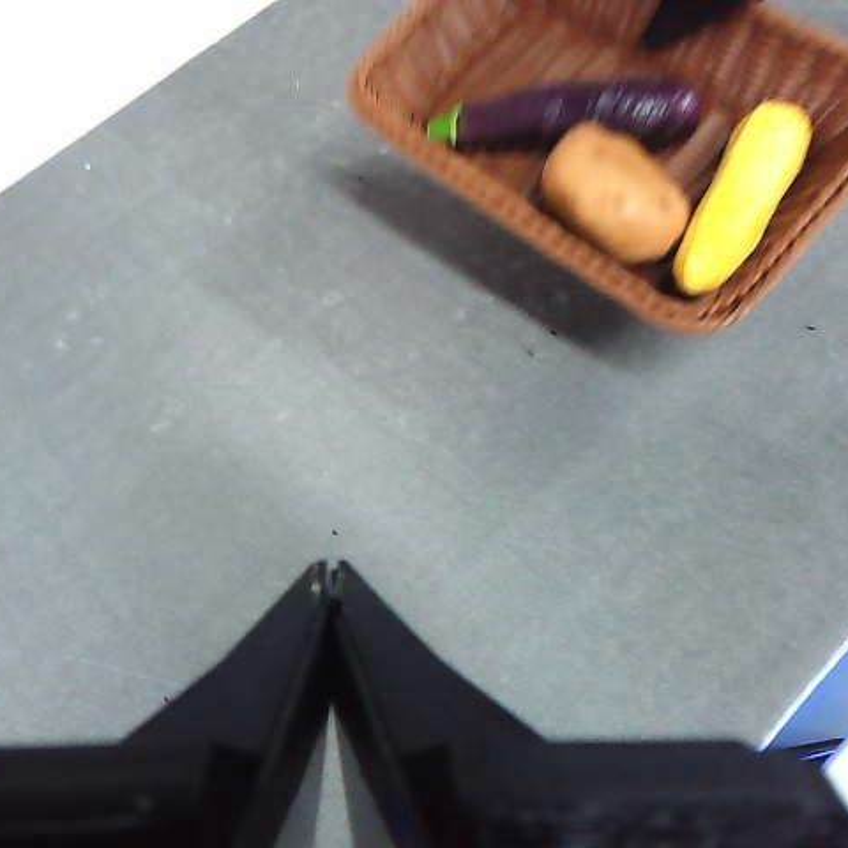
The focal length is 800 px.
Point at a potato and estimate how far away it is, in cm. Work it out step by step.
Pixel: (608, 189)
Endpoints: (557, 147), (675, 239)
Size in the image = √((675 - 557)² + (239 - 147)²) = 150 px
Physical size ≈ 9.2 cm
Distance from the camera = focal length × physical size / size in the image = 800 × 9.2 / 150 = 49.1 cm
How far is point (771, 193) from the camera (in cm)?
45.3
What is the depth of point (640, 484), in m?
0.50
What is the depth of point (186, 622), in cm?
51.9
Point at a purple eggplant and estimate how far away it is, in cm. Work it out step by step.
Pixel: (656, 110)
Endpoints: (442, 114), (698, 111)
Size in the image = √((698 - 442)² + (114 - 111)²) = 256 px
Physical size ≈ 16.5 cm
Distance from the camera = focal length × physical size / size in the image = 800 × 16.5 / 256 = 51.6 cm
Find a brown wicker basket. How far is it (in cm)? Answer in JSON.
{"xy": [447, 52], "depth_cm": 58.5}
